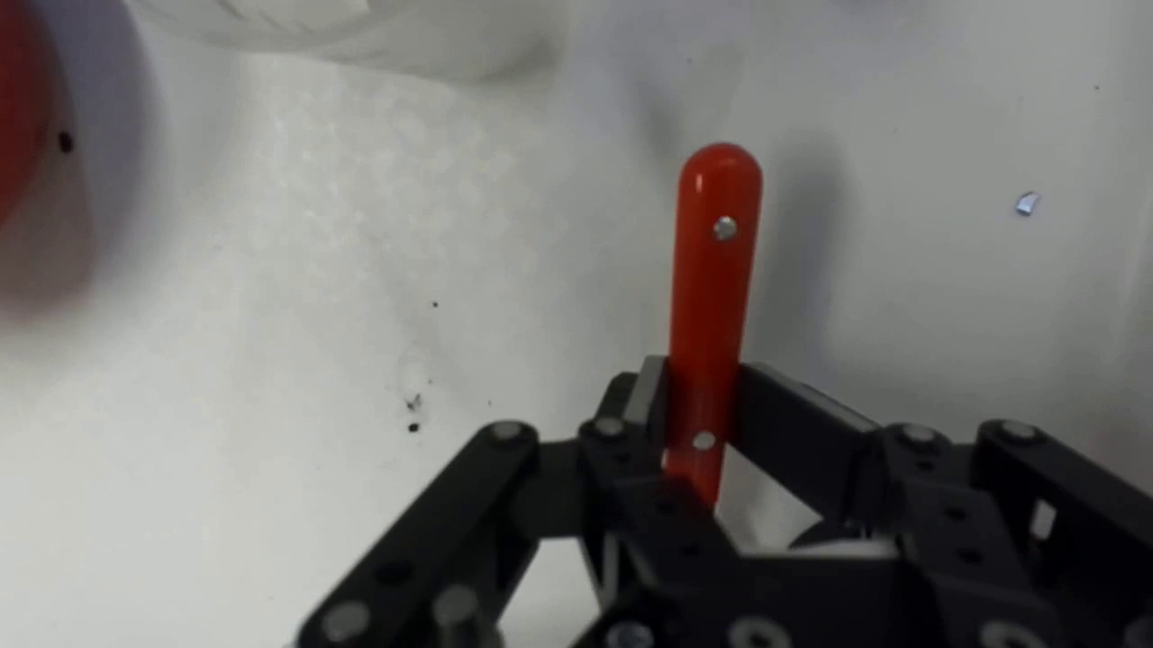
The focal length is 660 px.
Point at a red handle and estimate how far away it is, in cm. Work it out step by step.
Position in the image: (718, 201)
Edge pixels: (672, 319), (743, 327)
Size in pixels = √((743 - 672)² + (327 - 319)²) = 71 px
Actual size ≈ 1.6 cm
Distance from the camera = focal length × actual size / size in pixels = 660 × 1.6 / 71 = 14.9 cm
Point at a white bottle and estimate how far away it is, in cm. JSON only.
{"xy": [450, 39], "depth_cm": 17.5}
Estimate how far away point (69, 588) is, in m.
0.253
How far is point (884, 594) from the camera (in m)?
0.087
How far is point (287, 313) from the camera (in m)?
0.208
